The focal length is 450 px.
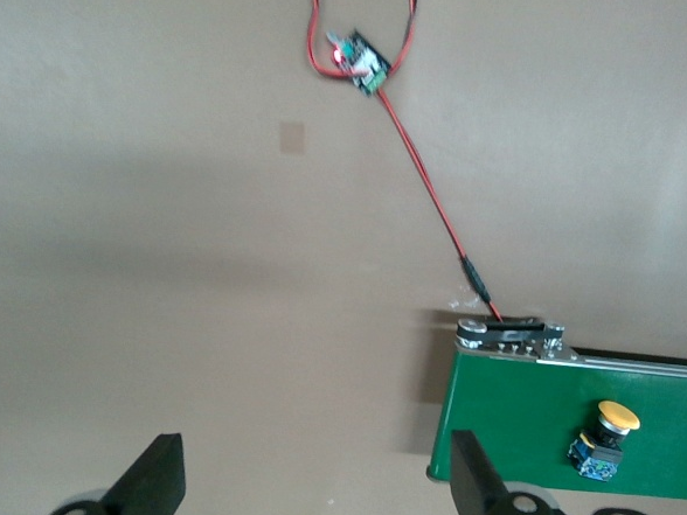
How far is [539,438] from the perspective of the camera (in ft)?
1.52

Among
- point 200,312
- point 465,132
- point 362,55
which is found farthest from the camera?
point 200,312

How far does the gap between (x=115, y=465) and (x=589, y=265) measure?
0.59m

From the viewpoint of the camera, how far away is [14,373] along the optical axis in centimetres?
49.5

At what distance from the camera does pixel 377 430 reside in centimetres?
53.4

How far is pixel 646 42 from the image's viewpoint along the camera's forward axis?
0.43 m

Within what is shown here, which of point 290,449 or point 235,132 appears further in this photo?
point 290,449

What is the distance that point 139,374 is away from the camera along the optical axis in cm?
50.2

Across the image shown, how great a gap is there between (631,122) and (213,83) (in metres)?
0.41

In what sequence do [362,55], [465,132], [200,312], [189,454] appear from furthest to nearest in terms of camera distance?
[189,454], [200,312], [465,132], [362,55]

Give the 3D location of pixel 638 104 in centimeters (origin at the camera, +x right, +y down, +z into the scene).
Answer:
(29.4, -15.3, 44.9)

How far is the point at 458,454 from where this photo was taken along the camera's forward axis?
0.14m

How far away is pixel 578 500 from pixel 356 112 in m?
0.56

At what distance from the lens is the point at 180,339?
49.4 centimetres

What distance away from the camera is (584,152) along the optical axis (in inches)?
18.09

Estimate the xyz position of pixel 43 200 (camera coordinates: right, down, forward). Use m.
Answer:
(-0.297, -0.057, 0.450)

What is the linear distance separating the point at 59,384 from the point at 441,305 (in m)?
0.43

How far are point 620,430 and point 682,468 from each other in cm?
11.2

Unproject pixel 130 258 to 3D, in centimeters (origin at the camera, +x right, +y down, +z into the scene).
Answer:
(-22.0, 0.1, 46.9)

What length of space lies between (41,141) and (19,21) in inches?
4.04

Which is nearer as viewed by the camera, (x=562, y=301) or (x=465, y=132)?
(x=465, y=132)

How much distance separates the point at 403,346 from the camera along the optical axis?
507mm
